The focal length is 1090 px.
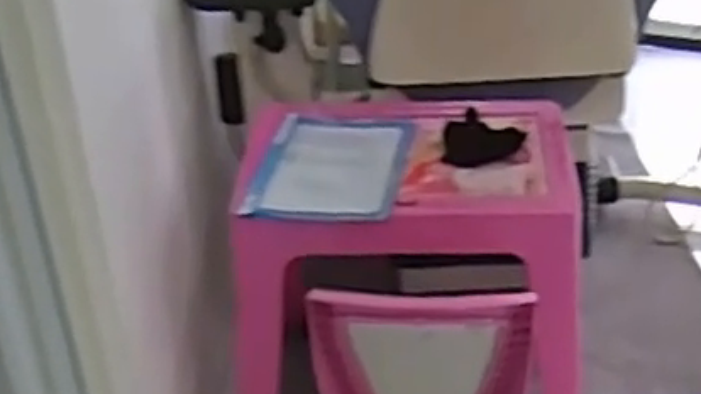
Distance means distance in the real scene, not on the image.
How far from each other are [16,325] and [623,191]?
5.219 feet

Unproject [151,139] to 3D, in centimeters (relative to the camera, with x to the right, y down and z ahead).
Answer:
(-31.4, -8.9, 175.7)

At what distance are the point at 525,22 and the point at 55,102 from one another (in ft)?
2.65

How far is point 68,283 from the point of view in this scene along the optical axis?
143.6 centimetres

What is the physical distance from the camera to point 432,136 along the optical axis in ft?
5.97

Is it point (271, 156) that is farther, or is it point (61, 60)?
point (271, 156)

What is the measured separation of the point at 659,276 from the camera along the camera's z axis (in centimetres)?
236.0

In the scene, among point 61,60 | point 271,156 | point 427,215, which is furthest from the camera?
point 271,156

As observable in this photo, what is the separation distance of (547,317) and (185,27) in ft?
2.83

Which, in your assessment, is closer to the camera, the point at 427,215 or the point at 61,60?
the point at 61,60

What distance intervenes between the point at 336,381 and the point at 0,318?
1.504ft

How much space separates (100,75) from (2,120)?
16.2 centimetres

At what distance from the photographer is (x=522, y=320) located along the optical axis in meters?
1.43

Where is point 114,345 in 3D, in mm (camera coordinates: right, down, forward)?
(-324, 206, 1504)

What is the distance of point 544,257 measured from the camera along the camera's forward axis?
1.69 meters

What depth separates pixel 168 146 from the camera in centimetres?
188.8

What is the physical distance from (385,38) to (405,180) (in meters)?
0.28

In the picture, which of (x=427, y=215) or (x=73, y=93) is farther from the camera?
(x=427, y=215)

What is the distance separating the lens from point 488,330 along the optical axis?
1441mm

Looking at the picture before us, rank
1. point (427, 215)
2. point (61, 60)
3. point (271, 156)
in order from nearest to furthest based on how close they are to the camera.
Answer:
point (61, 60), point (427, 215), point (271, 156)

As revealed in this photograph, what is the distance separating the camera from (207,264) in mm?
2146

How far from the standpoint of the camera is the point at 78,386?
1539mm

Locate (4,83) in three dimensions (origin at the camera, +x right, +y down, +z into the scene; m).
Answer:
(-0.393, -0.127, 1.278)
